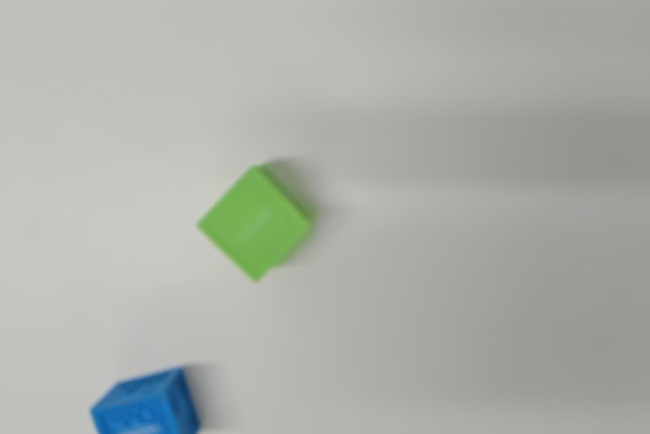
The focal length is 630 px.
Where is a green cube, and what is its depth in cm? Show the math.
Pixel: (255, 220)
Opposite edges: (228, 190), (291, 253)
Span in pixels = sqrt((291 - 228)^2 + (253 - 190)^2) = 89 px
Real span: about 5.7 cm
Distance = focal length * real span / span in pixels = 630 * 5.7 / 89 = 40.3 cm
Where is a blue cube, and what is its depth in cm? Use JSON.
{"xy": [147, 420], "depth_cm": 44.0}
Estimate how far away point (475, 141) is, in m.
0.445
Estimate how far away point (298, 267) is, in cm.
46.6
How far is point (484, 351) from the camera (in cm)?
47.6
